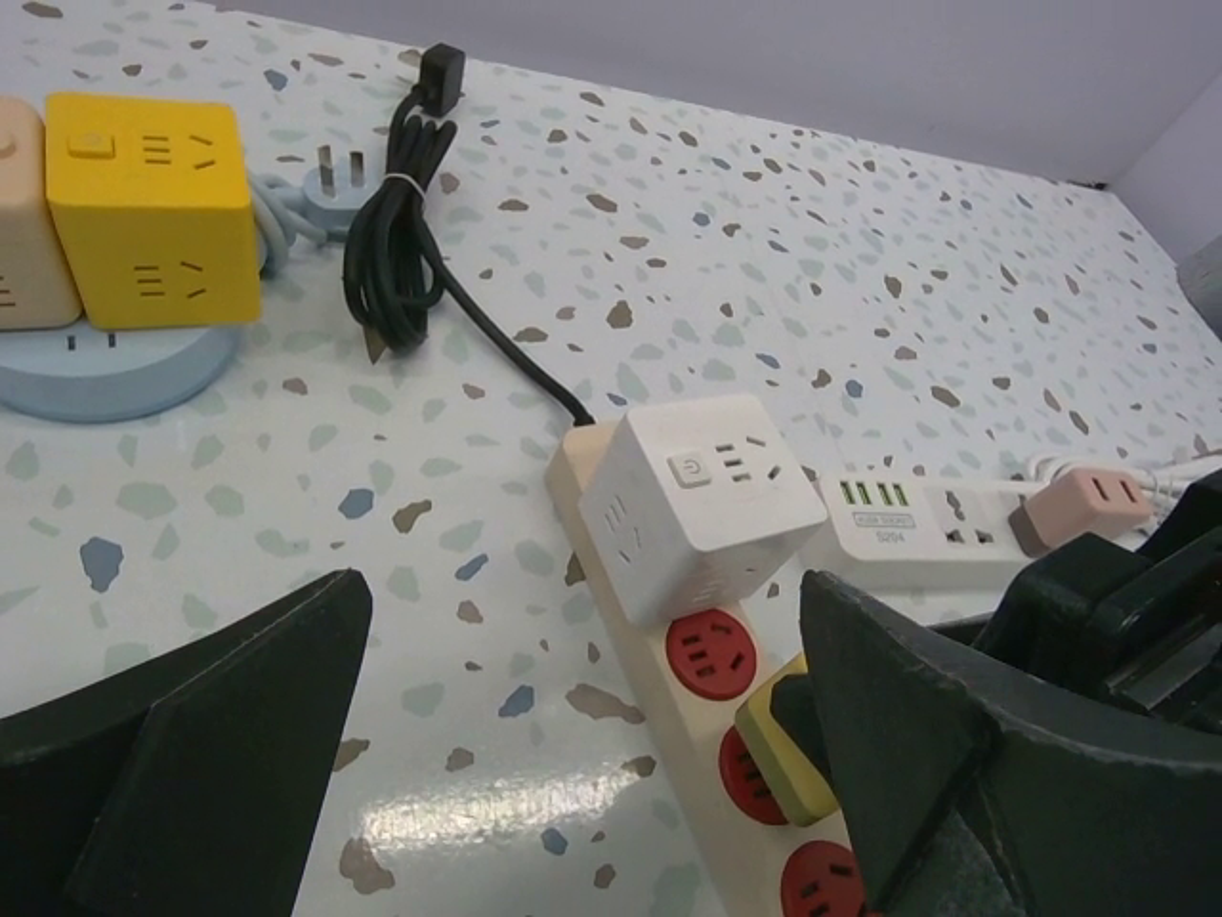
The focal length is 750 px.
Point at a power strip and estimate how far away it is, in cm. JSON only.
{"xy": [898, 533], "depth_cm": 34.7}
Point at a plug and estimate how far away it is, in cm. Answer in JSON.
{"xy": [443, 65], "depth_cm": 44.9}
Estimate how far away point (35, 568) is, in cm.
25.1
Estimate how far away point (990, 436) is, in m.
0.464
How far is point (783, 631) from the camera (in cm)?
33.2
